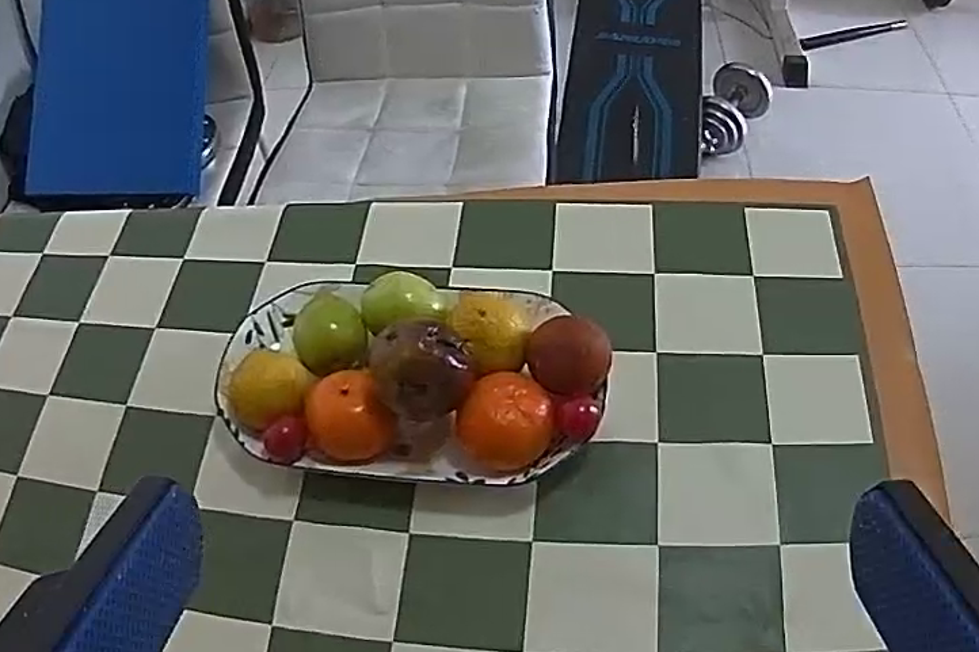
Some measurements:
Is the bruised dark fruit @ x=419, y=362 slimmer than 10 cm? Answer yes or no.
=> Yes
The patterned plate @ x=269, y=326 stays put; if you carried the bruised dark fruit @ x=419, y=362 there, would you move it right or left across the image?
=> Left
